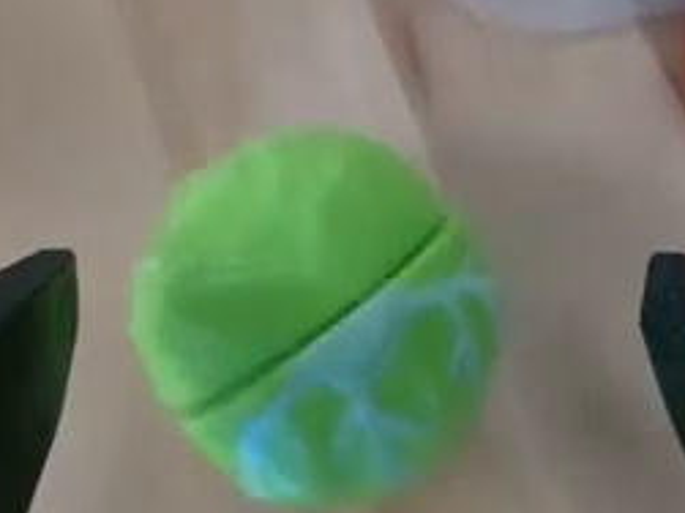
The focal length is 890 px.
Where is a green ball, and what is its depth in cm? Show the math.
Position in the image: (315, 301)
Edge pixels: (193, 172), (438, 462)
Apparent size = sqrt((438 - 193)^2 + (462 - 172)^2) = 380 px
Physical size: about 4.9 cm
Distance from the camera = focal length * physical size / apparent size = 890 * 4.9 / 380 = 11.5 cm
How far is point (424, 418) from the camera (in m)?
0.11
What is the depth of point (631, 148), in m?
0.14
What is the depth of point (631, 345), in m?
0.14
